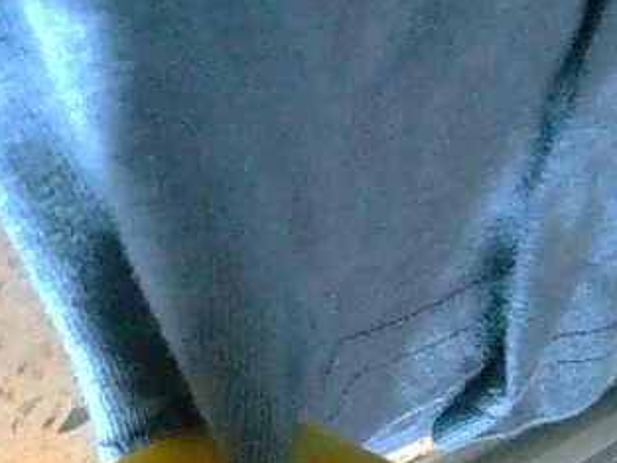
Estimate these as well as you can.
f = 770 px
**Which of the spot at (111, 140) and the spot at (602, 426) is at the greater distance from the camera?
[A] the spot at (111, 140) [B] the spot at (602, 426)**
B

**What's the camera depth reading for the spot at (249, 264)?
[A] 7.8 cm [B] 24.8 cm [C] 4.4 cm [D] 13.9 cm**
A

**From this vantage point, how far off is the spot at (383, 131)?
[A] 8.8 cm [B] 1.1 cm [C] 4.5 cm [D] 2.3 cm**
A

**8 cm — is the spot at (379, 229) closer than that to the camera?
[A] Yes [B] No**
B

